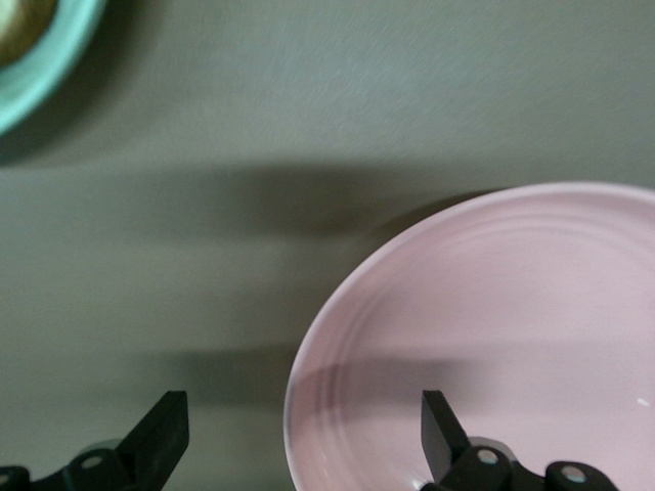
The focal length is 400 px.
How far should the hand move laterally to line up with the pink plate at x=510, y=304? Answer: About 0.083 m right, I think.
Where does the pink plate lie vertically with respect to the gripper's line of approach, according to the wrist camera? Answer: Around 0.040 m up, I think.
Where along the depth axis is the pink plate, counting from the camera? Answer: It's about 0.160 m away.
